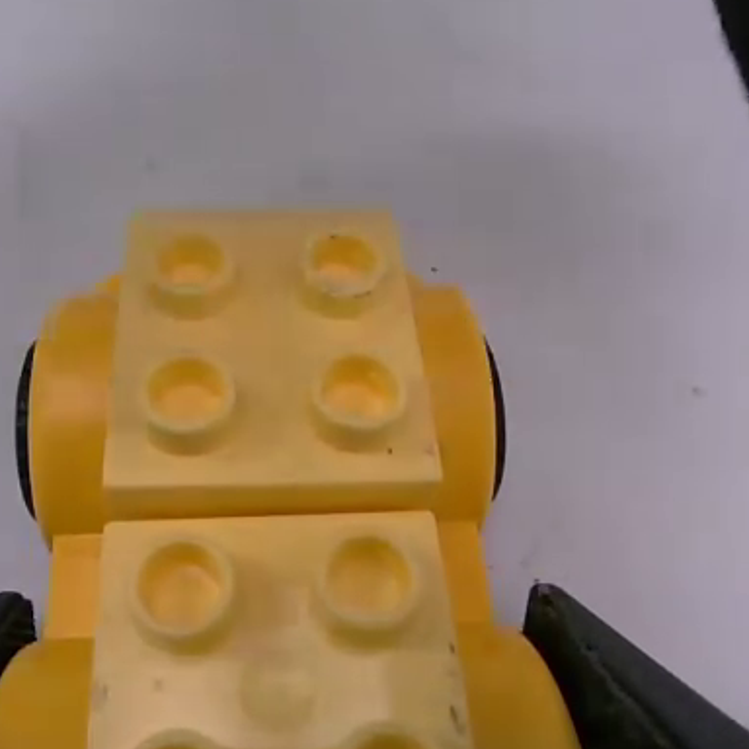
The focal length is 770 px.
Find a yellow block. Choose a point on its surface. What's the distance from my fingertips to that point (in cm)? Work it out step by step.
Where the fingertips would meet: at (275, 634), depth ≈ 9.5 cm
Yellow block: at (277, 671), depth ≈ 6.4 cm
Forward = object depth - fingertip depth = 6.4 - 9.5 = -3.1 cm
Right of the fingertips ≈ 0.0 cm
Down from the fingertips ≈ -0.8 cm
Distance = sqrt(forward^2 + right^2 + down^2) = sqrt((-3.1)^2 + 0.0^2 + (-0.8)^2) = 3.2 cm
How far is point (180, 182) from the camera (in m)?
0.158
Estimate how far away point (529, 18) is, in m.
0.191
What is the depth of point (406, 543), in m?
0.070
